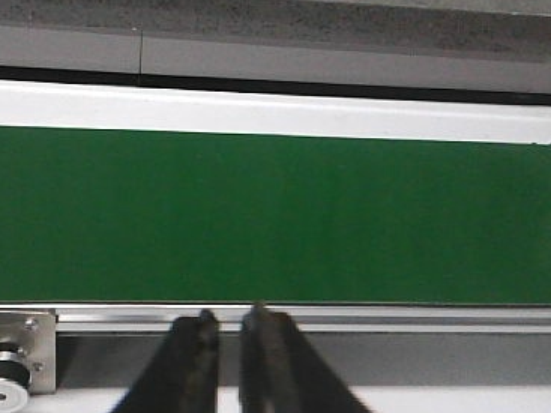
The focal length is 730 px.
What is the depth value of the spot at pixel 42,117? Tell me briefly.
Roughly 587 mm from the viewpoint.
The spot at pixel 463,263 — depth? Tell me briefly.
429 mm or so.
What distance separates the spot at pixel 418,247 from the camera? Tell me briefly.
About 433 mm from the camera.
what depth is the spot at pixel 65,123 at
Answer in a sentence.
It's roughly 585 mm from the lens.
